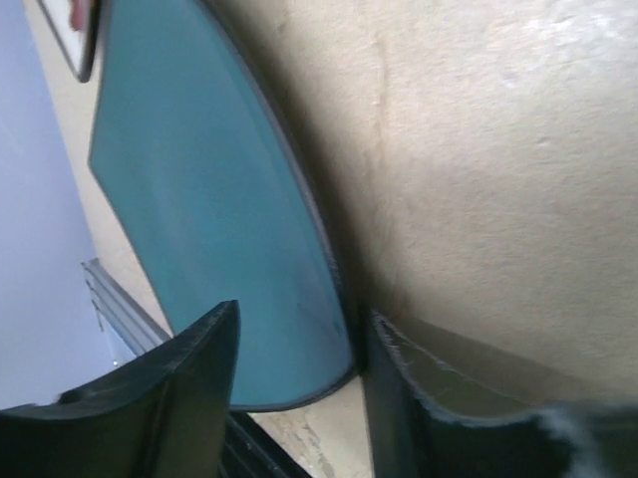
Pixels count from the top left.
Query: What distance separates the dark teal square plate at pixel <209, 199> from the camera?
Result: 18 cm
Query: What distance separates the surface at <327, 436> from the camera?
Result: 21 cm
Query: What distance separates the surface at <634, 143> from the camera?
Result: 8 cm
